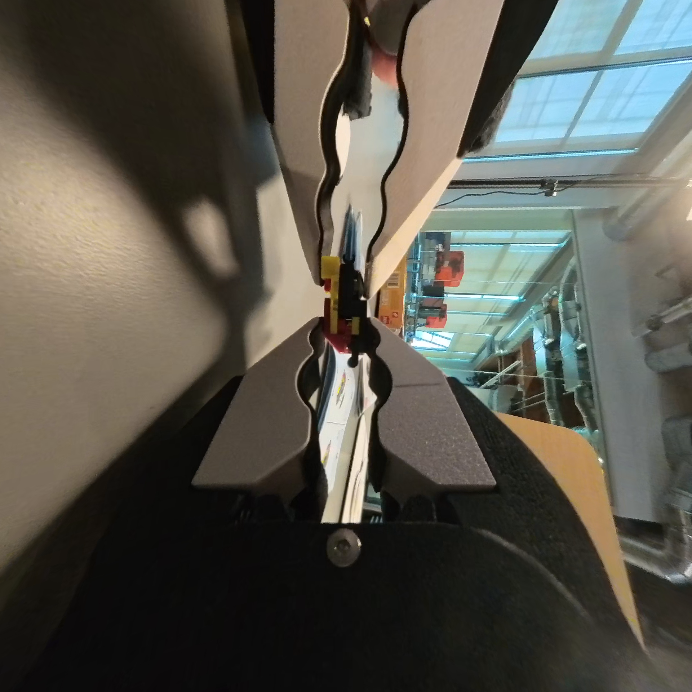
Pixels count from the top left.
A straight line from the surface at 523,173 to the table at 93,280 would be 4142 millimeters long.
The picture puts the table at 93,280 at a depth of 63 millimeters.
Relative to the camera, the surface at 460,174 sits at a depth of 3272 millimeters.
The surface at 229,400 sits 86 millimeters from the camera.
Depth-wise, of the surface at 679,475 and the surface at 523,173, the nearer is the surface at 679,475.
